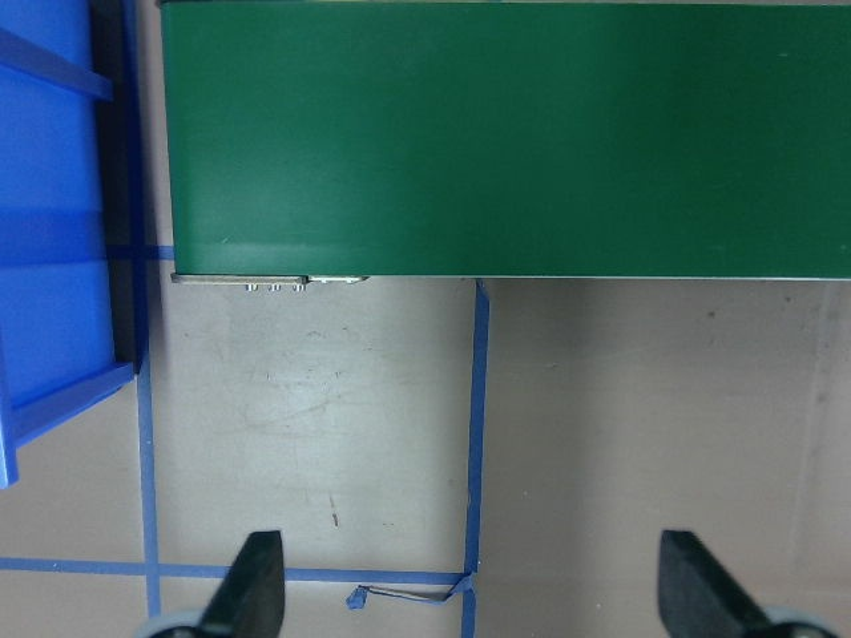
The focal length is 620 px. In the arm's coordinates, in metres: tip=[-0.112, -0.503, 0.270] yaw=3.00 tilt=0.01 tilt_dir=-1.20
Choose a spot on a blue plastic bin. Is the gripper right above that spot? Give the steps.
Blue plastic bin: at (60, 368)
Where the gripper would land: (450, 360)
Gap right in the image ~ -0.235 m
Gap up in the image ~ 0.011 m
Image right, in the arm's axes = (cos(yaw), sin(yaw)) = (cos(3.00), sin(3.00)) = (-0.990, 0.141)
Image up, in the arm's axes = (-sin(yaw), cos(yaw)) = (-0.141, -0.990)
Move = gap right * image right + gap up * image up = -0.235 * (-0.990, 0.141) + 0.011 * (-0.141, -0.990) = (0.231, -0.044) m
Target = tip + move = (-0.112, -0.503) + (0.231, -0.044) = (0.119, -0.547) m
Distance to move = sqrt(0.231**2 + (-0.044)**2) = 0.235 m
Lined up (within 0.02 m)? 0.235 >= 0.02, so no
